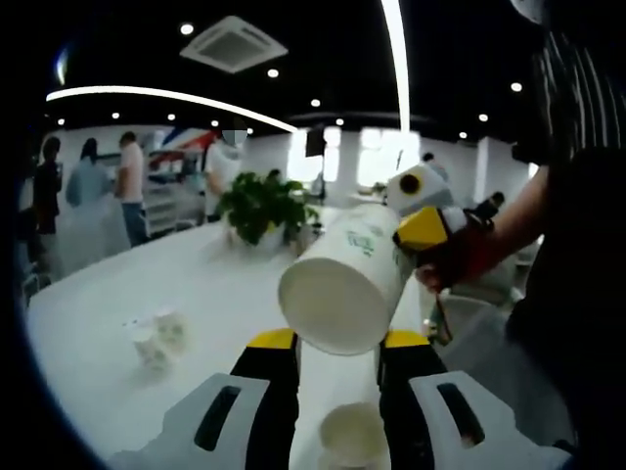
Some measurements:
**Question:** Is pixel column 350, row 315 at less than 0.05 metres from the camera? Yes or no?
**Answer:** no

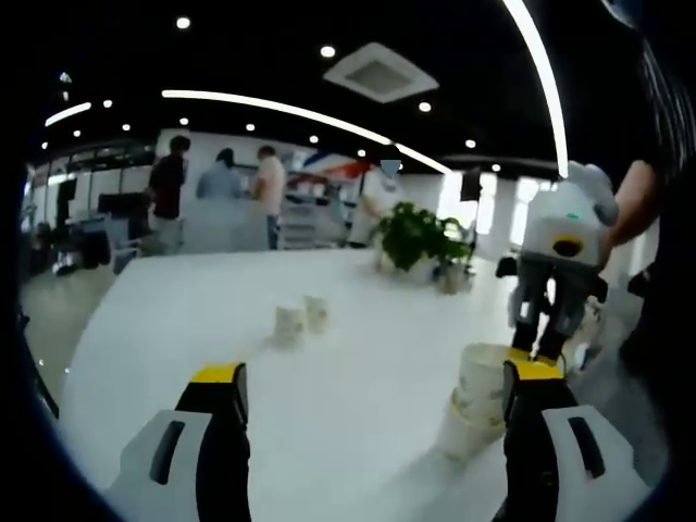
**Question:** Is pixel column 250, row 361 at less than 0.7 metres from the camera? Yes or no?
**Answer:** yes

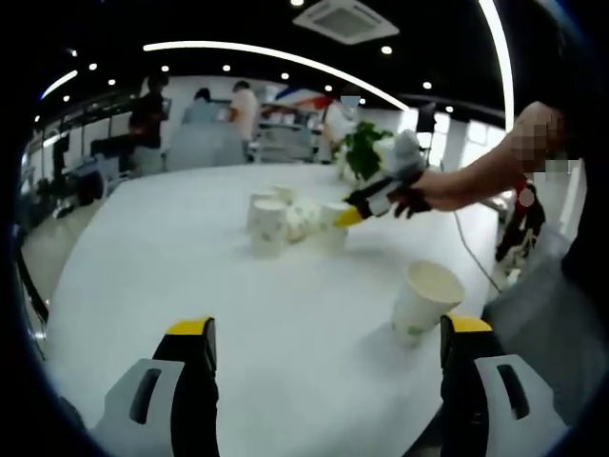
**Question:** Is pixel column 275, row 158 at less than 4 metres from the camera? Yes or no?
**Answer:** yes

